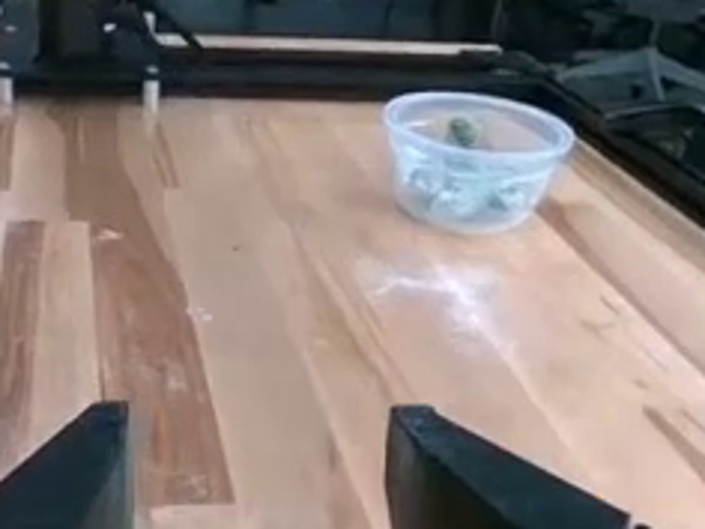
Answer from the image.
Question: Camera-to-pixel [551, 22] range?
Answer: 364.1 cm from the camera.

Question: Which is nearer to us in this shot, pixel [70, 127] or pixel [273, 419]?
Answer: Pixel [273, 419] sits closer.

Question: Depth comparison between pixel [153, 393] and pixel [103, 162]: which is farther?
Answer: Pixel [103, 162], by depth.

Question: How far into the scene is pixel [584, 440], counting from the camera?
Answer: Roughly 40.2 cm from the viewpoint.

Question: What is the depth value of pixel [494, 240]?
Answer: The camera is 56.5 cm from pixel [494, 240].

